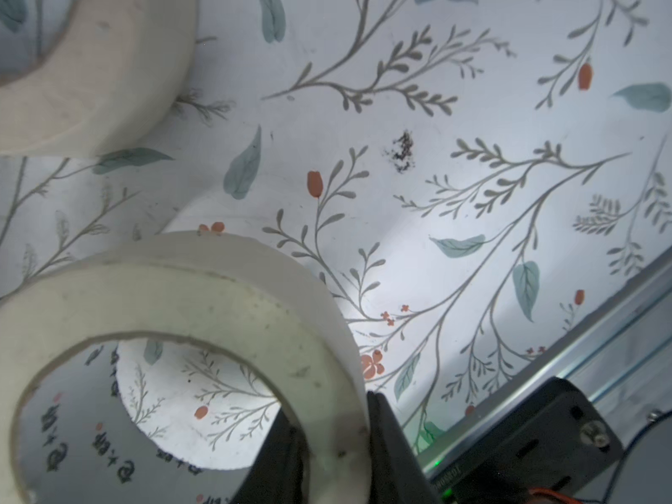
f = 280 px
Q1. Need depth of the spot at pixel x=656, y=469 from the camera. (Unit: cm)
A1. 19.4 cm from the camera.

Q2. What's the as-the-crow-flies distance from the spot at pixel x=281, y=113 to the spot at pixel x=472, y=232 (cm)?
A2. About 10.9 cm.

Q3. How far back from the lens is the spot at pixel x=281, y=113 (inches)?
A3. Roughly 5.0 in from the viewpoint.

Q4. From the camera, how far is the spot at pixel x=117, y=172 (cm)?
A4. About 12.8 cm.

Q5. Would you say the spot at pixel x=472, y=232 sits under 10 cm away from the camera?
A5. No

